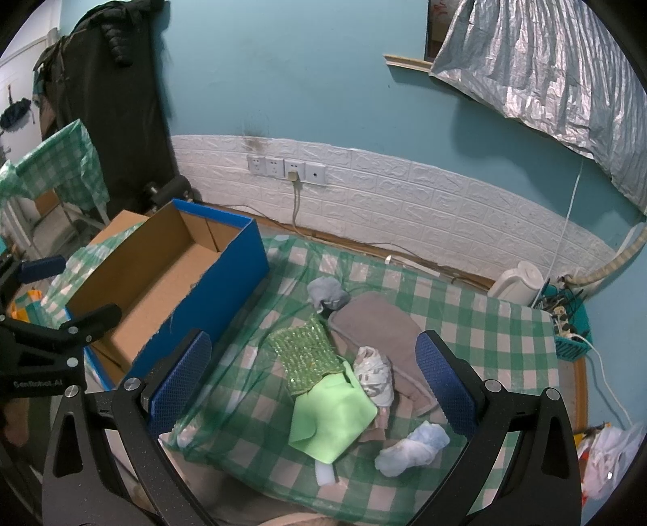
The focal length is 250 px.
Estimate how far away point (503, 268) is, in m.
0.77
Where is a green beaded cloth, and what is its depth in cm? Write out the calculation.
Position in the image: (307, 356)
Opposite edges: (282, 366), (330, 340)
Size in pixels = √((330 − 282)² + (366 − 340)²) = 55 px
Real size ≈ 7.4 cm
Depth = focal length × real size ÷ size in pixels = 250 × 7.4 ÷ 55 = 33.6 cm
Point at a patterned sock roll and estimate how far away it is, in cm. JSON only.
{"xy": [374, 374], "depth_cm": 26.3}
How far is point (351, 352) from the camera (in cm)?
35.0
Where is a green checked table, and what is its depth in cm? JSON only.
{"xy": [485, 324], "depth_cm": 35.9}
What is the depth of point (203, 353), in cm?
9.6
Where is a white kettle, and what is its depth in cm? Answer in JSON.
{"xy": [516, 283], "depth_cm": 59.2}
